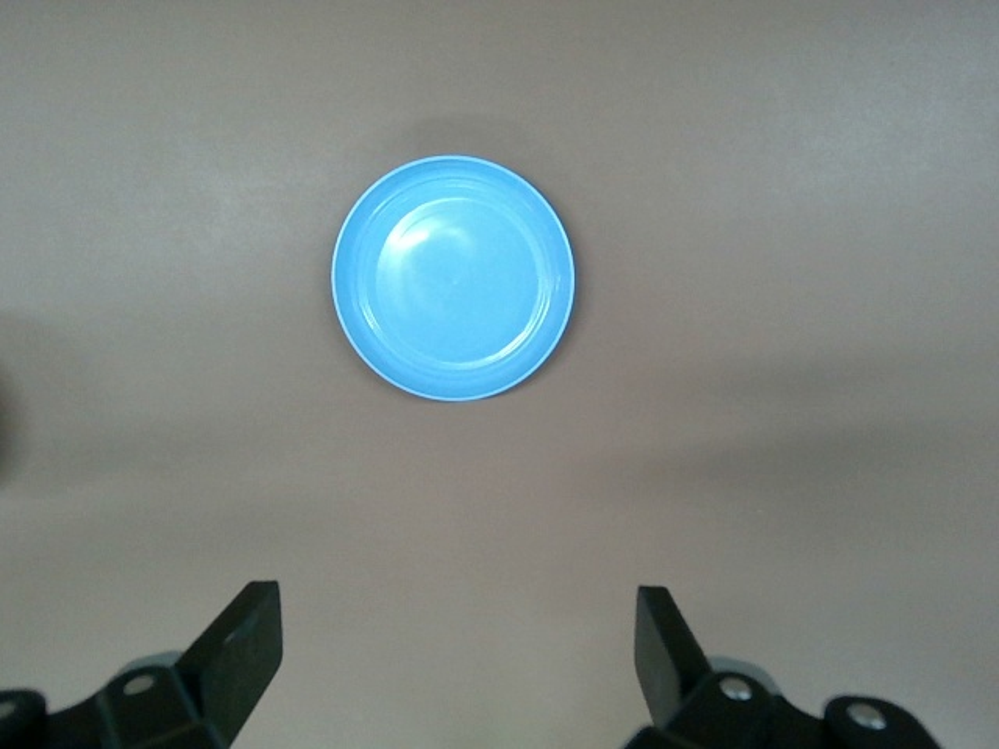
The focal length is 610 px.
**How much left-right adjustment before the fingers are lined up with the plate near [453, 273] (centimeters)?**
Left 2.8cm

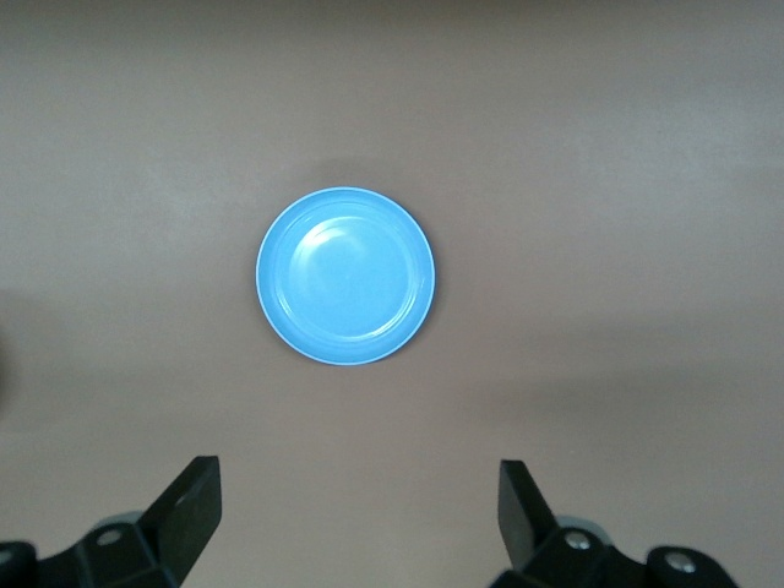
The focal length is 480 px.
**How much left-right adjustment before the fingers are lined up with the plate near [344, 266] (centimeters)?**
Left 4.3cm

